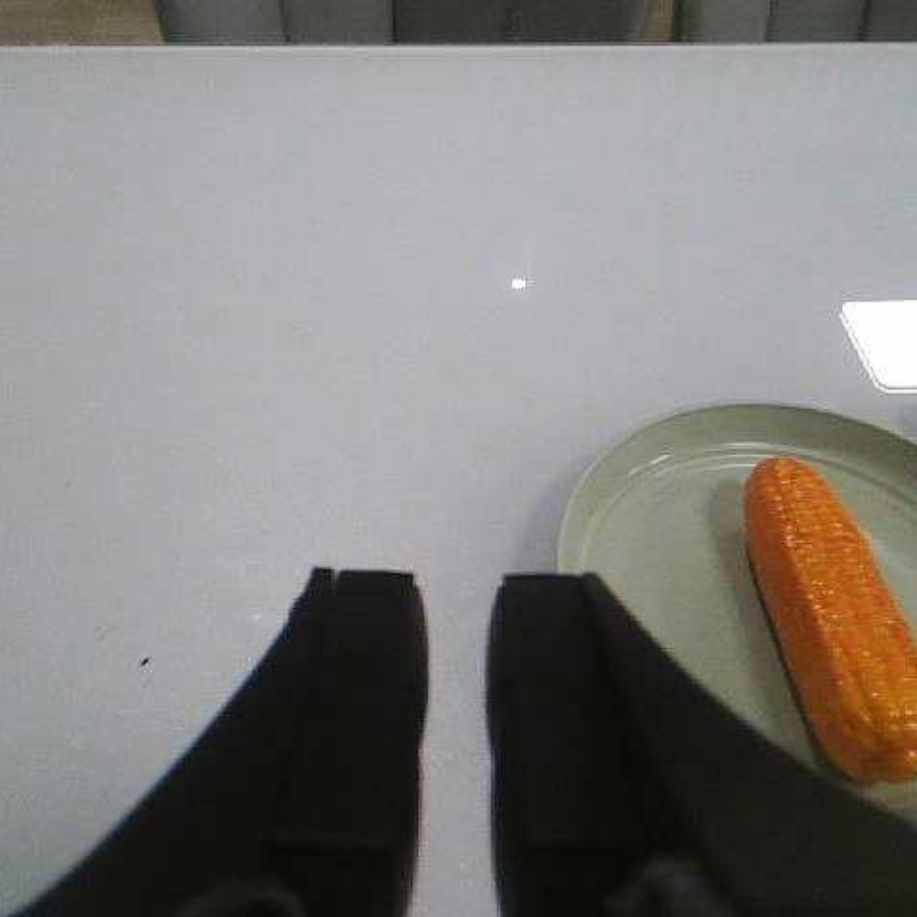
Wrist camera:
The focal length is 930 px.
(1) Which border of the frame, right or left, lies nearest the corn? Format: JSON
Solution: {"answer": "right"}
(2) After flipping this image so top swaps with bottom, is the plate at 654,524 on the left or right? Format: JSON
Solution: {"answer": "right"}
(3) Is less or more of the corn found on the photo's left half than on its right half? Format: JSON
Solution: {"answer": "less"}
